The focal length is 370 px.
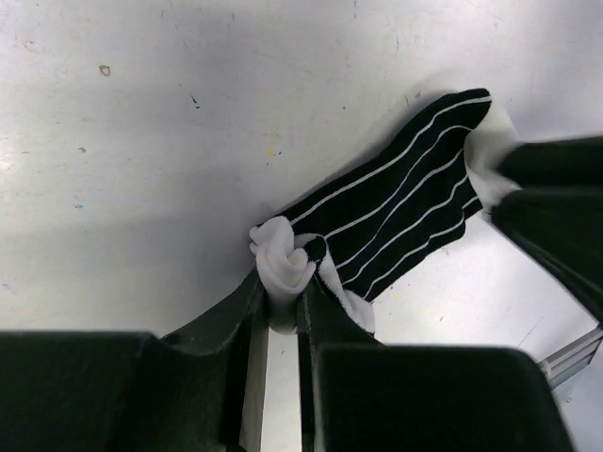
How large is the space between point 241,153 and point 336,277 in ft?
0.216

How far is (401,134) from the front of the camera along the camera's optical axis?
164 millimetres

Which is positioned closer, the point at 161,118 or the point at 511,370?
the point at 511,370

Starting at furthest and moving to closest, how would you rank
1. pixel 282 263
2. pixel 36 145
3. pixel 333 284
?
pixel 333 284 → pixel 282 263 → pixel 36 145

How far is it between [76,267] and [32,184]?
3.0 cm

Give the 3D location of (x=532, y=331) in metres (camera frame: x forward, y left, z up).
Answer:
(0.376, -0.240, -0.107)

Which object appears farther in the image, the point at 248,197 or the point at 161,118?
the point at 248,197

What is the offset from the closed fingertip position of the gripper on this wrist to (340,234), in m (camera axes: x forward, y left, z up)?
(0.011, -0.023, 0.015)

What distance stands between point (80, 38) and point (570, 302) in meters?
0.488

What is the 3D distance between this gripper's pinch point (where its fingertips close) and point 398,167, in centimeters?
6.8

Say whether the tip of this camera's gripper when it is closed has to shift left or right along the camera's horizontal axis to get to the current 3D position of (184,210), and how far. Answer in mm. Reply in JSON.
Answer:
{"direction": "left", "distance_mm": 34}

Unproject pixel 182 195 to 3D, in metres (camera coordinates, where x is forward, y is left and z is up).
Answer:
(0.126, 0.040, 0.011)

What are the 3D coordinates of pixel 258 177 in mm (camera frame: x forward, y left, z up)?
(138, 16, 19)

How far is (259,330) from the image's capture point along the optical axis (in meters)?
0.104

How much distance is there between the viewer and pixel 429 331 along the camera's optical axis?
0.848 feet

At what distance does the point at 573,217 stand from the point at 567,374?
0.580 metres

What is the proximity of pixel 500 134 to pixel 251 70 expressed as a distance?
12.1 cm

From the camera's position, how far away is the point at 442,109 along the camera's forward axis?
0.163 m

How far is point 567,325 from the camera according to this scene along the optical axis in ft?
1.417

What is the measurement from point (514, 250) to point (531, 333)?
0.515ft

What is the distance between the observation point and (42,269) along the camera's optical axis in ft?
0.368

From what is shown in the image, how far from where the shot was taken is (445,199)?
18.7cm

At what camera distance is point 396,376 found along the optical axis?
3.2 centimetres

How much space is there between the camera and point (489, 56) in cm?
17.6

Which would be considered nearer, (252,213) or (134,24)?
(134,24)

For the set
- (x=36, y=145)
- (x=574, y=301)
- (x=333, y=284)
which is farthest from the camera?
(x=574, y=301)

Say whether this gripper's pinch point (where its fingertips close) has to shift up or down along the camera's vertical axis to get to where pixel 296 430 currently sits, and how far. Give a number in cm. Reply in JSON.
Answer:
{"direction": "down", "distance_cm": 10.5}
